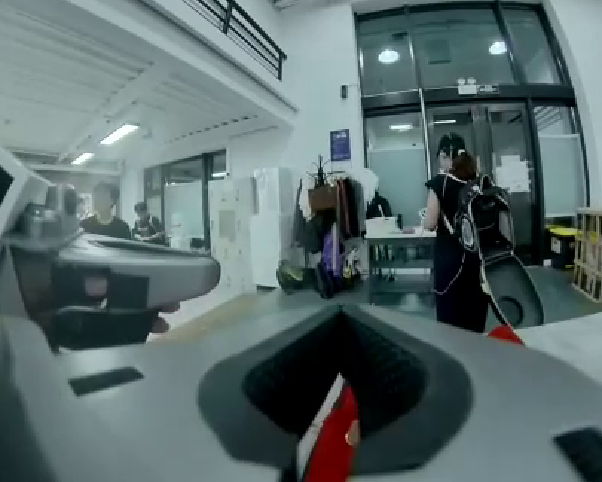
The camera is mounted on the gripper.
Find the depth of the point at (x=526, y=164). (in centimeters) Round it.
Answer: It's 205 cm away.
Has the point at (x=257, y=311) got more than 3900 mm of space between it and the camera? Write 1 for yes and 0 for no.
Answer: 0
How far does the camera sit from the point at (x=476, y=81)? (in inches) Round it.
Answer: The camera is 84 in from the point at (x=476, y=81).
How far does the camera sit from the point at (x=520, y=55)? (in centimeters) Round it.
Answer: 167 cm.
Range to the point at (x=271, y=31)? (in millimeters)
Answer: Roughly 2704 mm from the viewpoint.
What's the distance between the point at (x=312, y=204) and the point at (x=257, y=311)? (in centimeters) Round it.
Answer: roughly 137 cm
